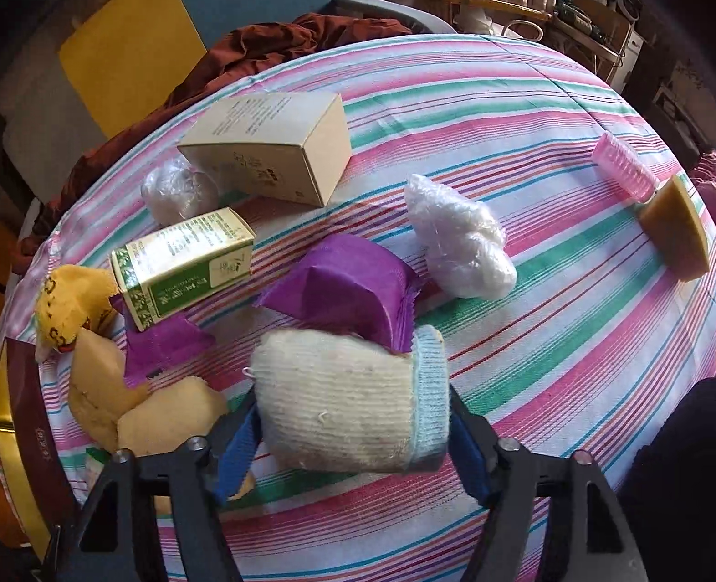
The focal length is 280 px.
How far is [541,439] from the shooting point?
10.0cm

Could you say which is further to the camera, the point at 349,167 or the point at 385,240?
the point at 349,167

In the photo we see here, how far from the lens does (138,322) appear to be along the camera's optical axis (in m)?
0.10

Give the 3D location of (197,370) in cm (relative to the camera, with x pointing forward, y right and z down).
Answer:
(13.1, -8.8, 4.3)

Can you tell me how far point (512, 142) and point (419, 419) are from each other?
0.668ft

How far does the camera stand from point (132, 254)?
0.10 m

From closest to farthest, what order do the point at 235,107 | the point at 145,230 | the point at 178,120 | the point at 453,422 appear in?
the point at 453,422 < the point at 235,107 < the point at 145,230 < the point at 178,120

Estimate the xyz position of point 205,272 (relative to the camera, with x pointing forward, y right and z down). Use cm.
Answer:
(11.7, -7.1, -1.0)

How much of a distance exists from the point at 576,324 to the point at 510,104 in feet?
0.67

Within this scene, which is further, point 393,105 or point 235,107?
point 393,105

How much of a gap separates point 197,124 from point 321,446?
19.3cm

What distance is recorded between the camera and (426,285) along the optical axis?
135 mm

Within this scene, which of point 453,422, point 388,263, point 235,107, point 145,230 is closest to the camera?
point 453,422

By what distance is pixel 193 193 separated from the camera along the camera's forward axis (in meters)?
0.14

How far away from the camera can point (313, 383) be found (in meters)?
0.09

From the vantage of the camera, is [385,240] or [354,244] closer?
[354,244]

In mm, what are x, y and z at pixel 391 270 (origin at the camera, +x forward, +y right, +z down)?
(111, 13, -8)

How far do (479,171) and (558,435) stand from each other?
16.2cm

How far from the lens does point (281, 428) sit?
8.2 centimetres

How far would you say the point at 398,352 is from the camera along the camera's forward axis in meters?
0.09

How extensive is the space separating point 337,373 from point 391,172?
13.0 centimetres

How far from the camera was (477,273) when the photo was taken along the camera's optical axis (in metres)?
0.11

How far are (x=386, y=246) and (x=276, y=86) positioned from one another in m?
0.22
